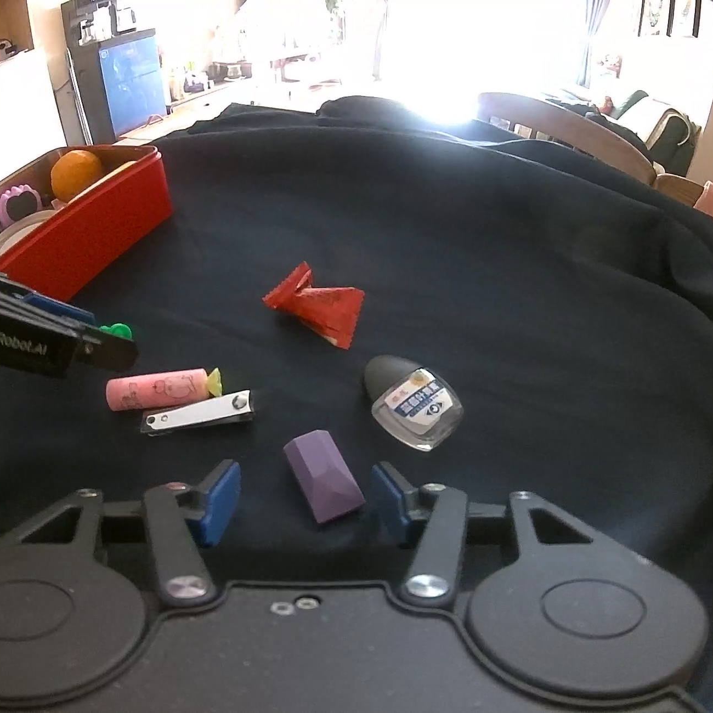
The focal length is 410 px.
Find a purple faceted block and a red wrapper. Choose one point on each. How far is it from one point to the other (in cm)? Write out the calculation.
Purple faceted block: at (324, 483), depth ≈ 16.1 cm
Red wrapper: at (317, 305), depth ≈ 22.3 cm
Difference across the image ≈ 8.2 cm
Depth difference = 22.3 - 16.1 = 6.2 cm
Total distance = √(difference across the image² + depth difference²) = √(8.2² + 6.2²) = 10.3 cm
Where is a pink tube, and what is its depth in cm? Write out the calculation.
Pixel: (160, 388)
Edges: (161, 372), (165, 408)
Span in pixels = √((165 - 161)² + (408 - 372)²) = 36 px
Real span ≈ 1.8 cm
Distance = focal length · real span / span in pixels = 410 · 1.8 / 36 = 20.5 cm
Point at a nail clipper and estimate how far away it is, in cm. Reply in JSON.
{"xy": [199, 413], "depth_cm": 18.7}
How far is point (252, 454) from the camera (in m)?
0.18
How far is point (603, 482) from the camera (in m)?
0.16
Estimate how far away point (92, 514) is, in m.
0.07
